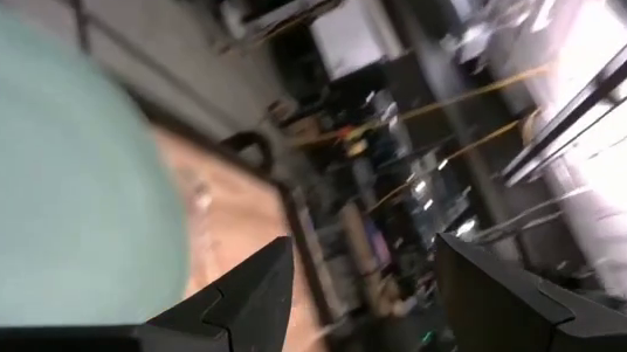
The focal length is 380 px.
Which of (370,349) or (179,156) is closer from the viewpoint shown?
(179,156)

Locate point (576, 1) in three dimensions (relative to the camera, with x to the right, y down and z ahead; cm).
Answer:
(224.7, -149.1, 316.1)

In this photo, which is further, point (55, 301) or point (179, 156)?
point (179, 156)

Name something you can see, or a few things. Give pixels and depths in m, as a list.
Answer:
- plate [45, 171]: 0.282 m

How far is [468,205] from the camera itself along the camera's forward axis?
4417mm

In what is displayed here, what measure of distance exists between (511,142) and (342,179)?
2.10 m

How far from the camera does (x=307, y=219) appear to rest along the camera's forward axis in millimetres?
924

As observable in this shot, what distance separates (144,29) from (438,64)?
137.77 inches

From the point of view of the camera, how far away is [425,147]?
4599 mm

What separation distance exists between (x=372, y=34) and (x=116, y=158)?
4849 millimetres

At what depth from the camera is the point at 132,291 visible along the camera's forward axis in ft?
1.03

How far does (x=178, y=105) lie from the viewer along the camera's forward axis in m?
2.61

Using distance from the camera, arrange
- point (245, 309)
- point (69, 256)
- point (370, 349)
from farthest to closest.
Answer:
point (370, 349), point (69, 256), point (245, 309)

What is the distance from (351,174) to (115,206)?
14.029ft

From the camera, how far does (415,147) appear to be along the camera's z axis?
4.61m

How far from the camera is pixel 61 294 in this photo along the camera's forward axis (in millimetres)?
254

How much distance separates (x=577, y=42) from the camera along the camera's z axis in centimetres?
331.8

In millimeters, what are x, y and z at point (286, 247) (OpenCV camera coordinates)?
(-7, 18, 95)
